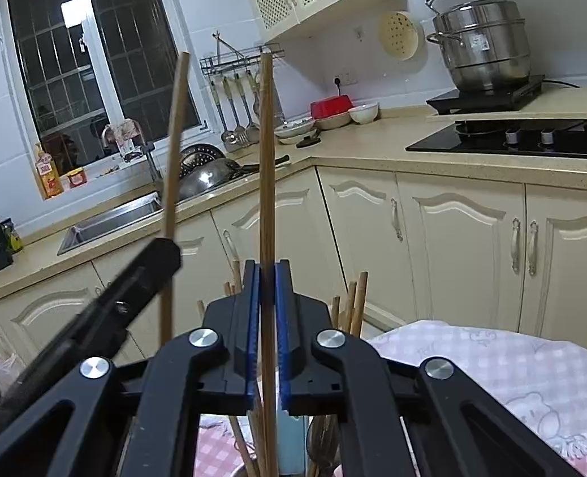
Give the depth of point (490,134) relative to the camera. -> Approx. 81.8 centimeters
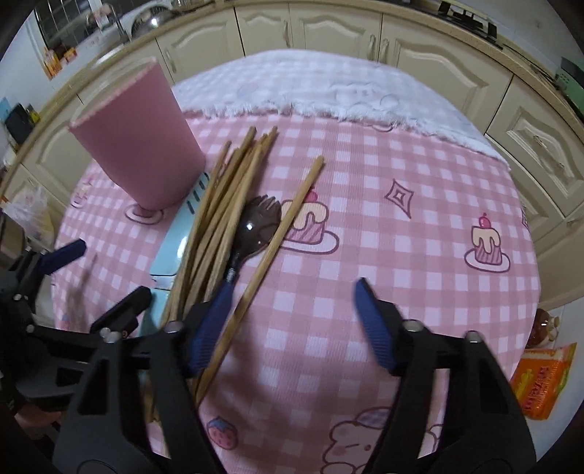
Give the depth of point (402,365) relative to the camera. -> Approx. 6.2 centimeters
